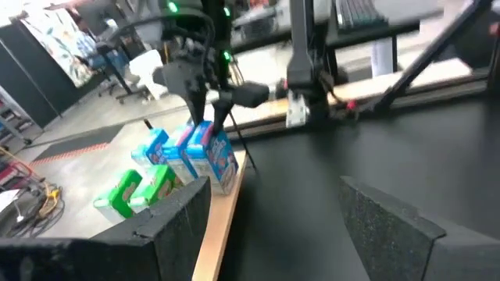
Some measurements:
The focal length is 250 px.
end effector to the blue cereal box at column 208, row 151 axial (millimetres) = 296
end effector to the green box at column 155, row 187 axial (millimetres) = 223
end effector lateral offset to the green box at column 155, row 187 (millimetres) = left by 151
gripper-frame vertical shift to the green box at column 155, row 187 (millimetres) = down by 129
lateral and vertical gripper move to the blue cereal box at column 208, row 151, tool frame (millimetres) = left by 83 and down by 101
